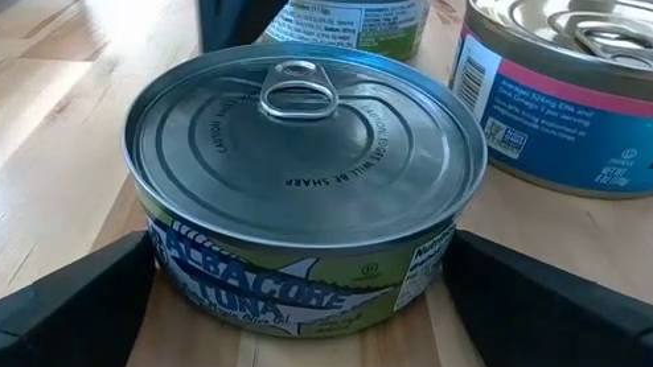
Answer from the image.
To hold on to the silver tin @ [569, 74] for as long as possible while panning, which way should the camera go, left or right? right
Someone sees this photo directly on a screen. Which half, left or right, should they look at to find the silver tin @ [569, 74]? right
